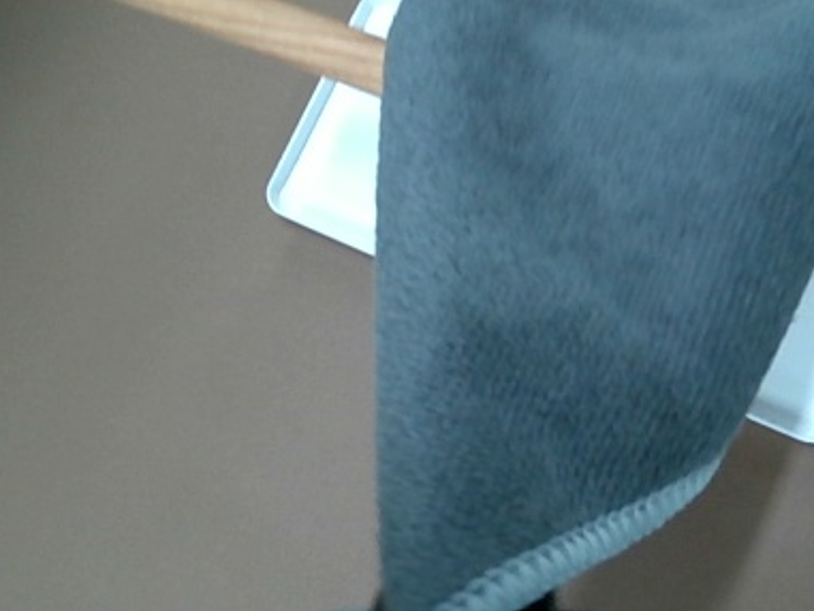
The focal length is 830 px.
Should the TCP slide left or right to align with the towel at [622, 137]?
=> right
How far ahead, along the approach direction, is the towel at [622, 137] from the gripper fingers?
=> 0.3 in
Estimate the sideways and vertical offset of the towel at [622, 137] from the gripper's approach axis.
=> right: 1.1 in / up: 3.4 in
